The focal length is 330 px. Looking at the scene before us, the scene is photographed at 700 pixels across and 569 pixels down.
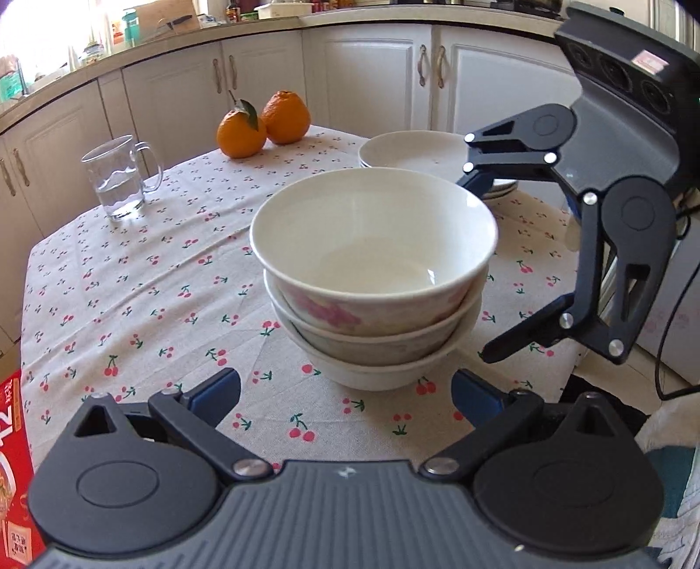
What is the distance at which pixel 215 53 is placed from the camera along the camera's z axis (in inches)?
33.91

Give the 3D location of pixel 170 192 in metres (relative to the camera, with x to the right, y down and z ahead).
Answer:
(-0.242, -0.139, 0.386)

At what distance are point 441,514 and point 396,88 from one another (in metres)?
1.164

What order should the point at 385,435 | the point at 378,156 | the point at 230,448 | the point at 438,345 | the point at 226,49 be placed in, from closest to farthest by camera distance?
the point at 230,448 → the point at 438,345 → the point at 385,435 → the point at 378,156 → the point at 226,49

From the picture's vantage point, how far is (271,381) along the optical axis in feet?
0.607

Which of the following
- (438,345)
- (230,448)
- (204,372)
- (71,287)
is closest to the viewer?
(230,448)

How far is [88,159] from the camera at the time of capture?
0.978 feet

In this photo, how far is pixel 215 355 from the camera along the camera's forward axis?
200 millimetres

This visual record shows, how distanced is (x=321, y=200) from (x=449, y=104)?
92.6 cm

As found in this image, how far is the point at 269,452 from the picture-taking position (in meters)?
0.153

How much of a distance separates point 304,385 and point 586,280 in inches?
6.21

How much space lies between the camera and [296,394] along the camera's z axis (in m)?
0.179

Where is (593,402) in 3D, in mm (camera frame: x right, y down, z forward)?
(72, 32, 71)

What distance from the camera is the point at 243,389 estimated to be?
18.1 cm

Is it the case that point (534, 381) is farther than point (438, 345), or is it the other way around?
point (534, 381)

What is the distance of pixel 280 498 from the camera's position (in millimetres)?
47

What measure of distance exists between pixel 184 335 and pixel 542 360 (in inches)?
9.68

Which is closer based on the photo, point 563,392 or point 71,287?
point 563,392

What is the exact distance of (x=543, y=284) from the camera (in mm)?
235

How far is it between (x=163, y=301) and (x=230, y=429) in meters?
0.130

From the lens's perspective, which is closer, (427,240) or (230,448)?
(230,448)

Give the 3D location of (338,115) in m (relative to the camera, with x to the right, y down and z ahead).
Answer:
(-0.035, -0.732, 1.202)

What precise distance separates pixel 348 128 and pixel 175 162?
692mm
